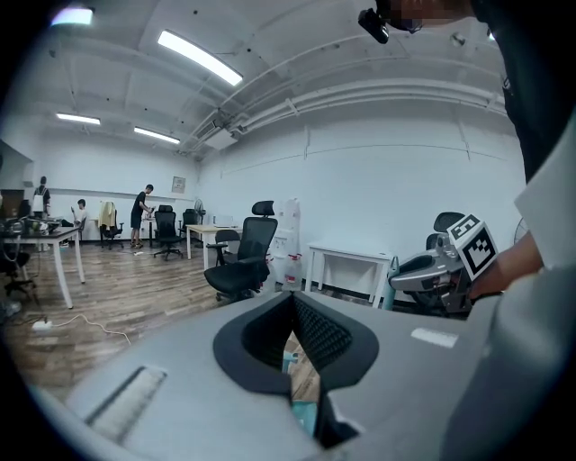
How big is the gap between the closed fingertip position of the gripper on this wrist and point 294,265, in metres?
1.750

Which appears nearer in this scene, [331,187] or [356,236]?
[356,236]

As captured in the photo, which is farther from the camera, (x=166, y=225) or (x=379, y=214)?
(x=166, y=225)

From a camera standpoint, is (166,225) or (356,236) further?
(166,225)

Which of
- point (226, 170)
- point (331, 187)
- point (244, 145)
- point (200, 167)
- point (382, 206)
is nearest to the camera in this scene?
point (382, 206)

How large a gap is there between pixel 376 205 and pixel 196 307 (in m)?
2.427

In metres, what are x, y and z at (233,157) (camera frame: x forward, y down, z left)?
(3.052, -1.791, 1.398)

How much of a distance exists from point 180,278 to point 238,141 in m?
3.245

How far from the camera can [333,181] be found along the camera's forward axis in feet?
6.065

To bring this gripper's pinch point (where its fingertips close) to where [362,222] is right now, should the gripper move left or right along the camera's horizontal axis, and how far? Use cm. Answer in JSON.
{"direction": "right", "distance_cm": 95.4}

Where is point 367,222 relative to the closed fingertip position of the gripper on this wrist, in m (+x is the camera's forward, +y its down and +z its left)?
(1.517, -0.124, -1.014)

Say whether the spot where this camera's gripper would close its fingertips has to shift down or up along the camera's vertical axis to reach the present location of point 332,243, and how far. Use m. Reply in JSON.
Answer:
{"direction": "down", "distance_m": 0.129}

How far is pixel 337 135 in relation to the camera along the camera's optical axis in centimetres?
178.3

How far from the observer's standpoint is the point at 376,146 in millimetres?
1510

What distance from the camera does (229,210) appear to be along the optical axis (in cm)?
307.6

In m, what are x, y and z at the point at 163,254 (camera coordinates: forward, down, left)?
(2.393, 0.592, 2.840)

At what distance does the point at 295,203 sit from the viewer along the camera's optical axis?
2060mm

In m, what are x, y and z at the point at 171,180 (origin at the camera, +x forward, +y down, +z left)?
(3.416, -1.531, 3.769)

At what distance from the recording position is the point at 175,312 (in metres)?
0.986

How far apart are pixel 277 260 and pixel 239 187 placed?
1892mm

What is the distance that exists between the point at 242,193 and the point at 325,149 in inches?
74.28

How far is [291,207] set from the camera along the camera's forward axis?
2.018 meters

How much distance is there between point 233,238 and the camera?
2.005m

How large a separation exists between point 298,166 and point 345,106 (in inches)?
51.64

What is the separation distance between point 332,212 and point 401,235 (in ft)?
3.152

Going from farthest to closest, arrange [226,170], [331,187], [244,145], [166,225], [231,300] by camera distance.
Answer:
[226,170], [244,145], [166,225], [331,187], [231,300]

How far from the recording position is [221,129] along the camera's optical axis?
2.314m
